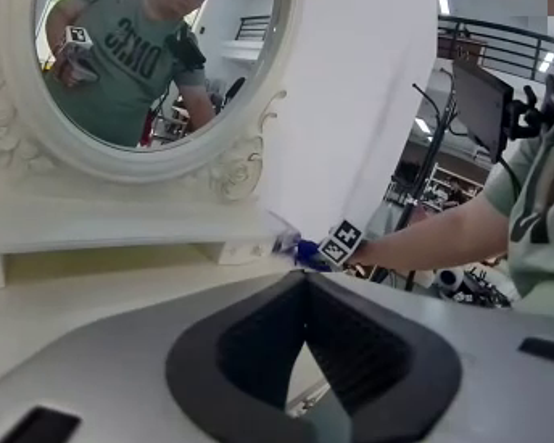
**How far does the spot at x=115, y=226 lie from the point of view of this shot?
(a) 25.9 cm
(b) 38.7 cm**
(b)

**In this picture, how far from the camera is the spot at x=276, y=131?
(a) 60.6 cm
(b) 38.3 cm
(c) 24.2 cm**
(a)

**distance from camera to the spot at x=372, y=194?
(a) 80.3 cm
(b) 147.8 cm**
(b)

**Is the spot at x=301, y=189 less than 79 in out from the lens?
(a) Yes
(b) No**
(a)

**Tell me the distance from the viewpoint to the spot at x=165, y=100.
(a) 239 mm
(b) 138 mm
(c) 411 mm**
(c)

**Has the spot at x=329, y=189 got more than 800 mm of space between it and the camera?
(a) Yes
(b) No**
(a)

